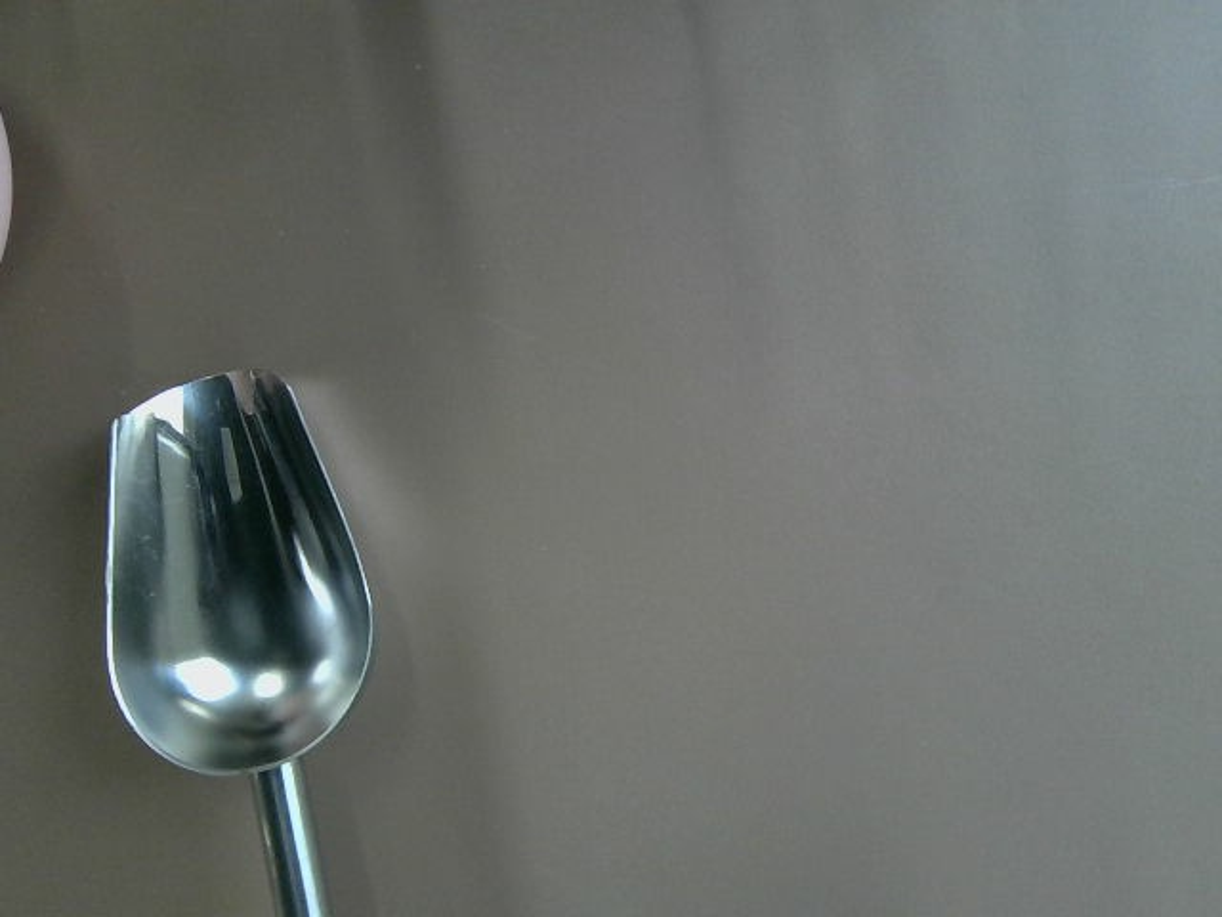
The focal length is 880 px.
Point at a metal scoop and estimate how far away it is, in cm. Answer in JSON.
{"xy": [239, 629], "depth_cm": 32.8}
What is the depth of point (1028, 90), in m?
0.343
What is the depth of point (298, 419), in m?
0.328
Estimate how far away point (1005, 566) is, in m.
0.355
